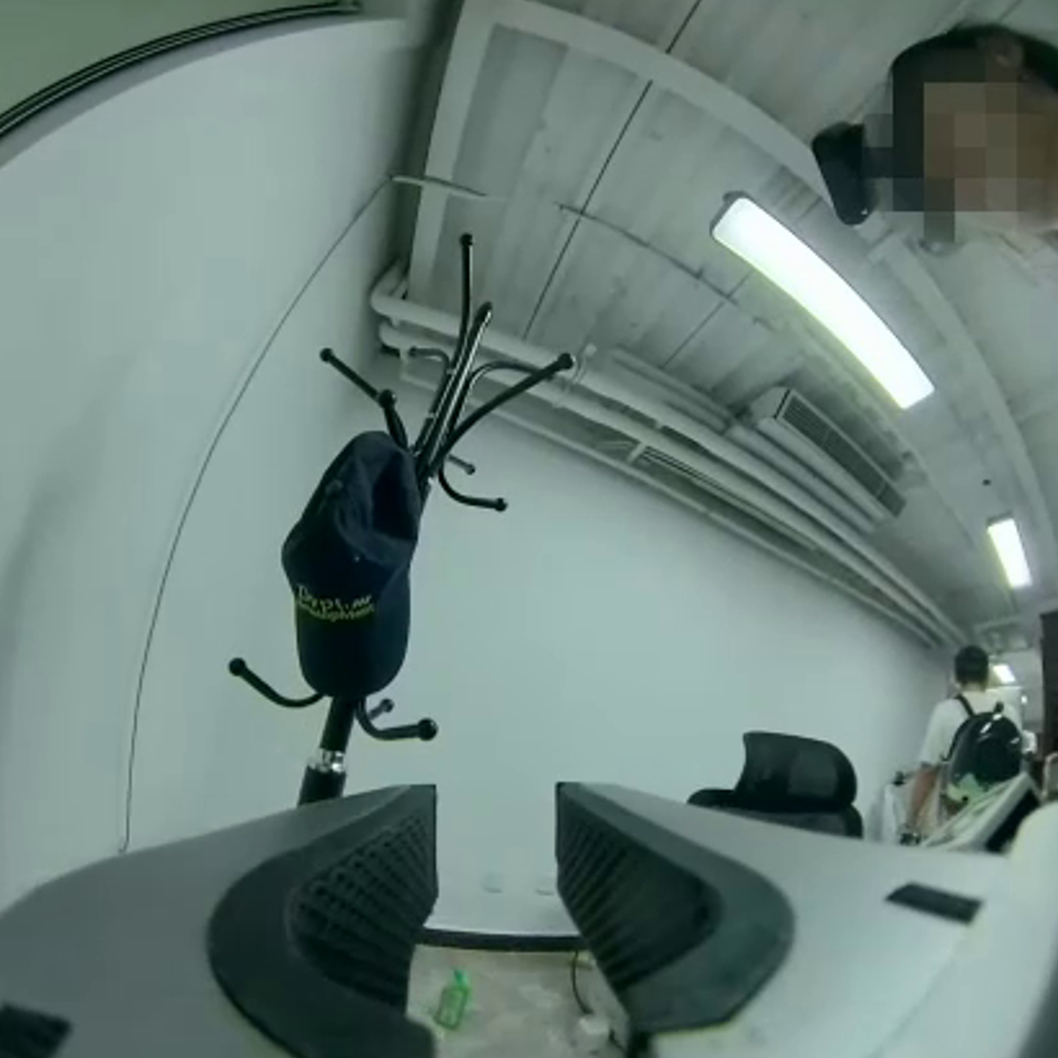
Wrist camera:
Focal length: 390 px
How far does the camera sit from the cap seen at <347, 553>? Depth: 34.7 cm.
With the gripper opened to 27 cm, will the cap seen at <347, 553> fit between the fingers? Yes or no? Yes
